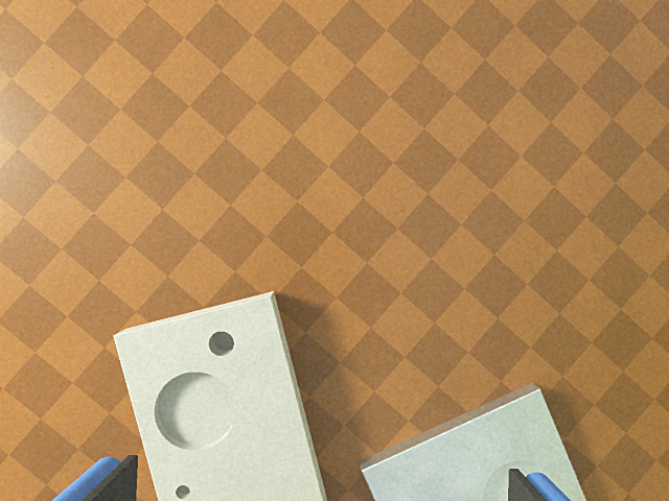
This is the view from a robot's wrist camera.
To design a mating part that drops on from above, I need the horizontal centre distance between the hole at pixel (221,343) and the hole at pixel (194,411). 3.0 centimetres
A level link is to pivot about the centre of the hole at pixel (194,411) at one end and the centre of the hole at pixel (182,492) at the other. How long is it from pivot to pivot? 3.5 centimetres
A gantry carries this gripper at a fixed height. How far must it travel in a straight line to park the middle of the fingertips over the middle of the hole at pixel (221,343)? 4.2 centimetres
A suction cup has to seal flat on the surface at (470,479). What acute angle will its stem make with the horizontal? 90°
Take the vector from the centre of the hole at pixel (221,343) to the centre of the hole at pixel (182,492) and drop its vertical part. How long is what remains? 6.4 centimetres
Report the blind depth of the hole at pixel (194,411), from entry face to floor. 0.5 centimetres
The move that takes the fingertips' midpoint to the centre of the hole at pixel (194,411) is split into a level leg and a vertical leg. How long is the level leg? 5.2 centimetres
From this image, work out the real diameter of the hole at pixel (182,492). 0.6 centimetres
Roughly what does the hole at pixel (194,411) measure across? 3.3 centimetres
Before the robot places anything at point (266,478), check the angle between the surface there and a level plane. 0°
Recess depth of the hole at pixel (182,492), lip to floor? 0.4 centimetres
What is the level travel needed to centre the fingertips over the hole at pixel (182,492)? 7.3 centimetres
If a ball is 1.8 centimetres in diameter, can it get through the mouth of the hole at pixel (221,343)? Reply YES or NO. NO
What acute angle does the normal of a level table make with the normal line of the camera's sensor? 4°
